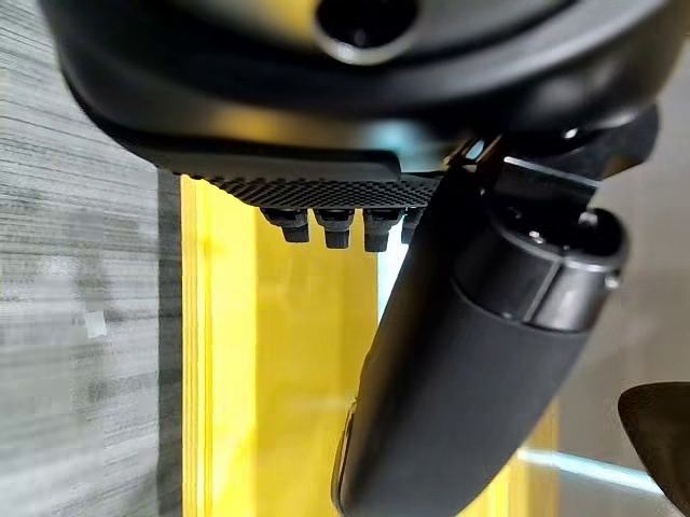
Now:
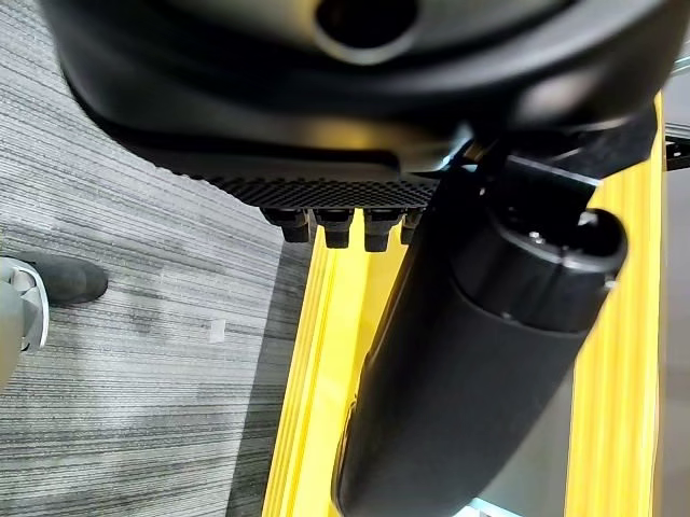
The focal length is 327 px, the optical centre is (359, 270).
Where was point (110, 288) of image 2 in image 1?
out of view
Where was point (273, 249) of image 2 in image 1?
[149, 216]
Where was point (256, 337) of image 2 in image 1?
[150, 322]
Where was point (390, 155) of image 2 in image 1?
on the gripper
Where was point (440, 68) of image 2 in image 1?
on the gripper
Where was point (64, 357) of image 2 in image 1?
out of view
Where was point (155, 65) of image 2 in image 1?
on the gripper
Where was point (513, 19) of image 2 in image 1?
on the gripper
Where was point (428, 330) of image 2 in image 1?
on the gripper
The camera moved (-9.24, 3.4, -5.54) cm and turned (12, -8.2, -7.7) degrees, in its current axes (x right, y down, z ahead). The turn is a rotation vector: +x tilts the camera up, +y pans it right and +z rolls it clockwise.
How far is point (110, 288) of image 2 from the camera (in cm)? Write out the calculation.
Same point in image 1: out of view, so can't triangulate
Depth ≈ 50.5 cm
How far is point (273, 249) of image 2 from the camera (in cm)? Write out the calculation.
Same point in image 1: (149, 216)
Lens distortion: small
Without the rotation = (149, 216) rotated by (-12, 8.2, 7.7) degrees = (217, 264)
Parallax in x = 217 − 273 = -56 px
Pixels from centre = 217 − 359 = -142 px
Depth = (focal length × move right − pixels from centre × move ahead) ÷ parallax = (327 × (-9.24) − (-142) × (-5.54)) ÷ (-56) = (-3021.48 − 786.68) ÷ (-56) = -3808.16 ÷ (-56) = 68.0 cm
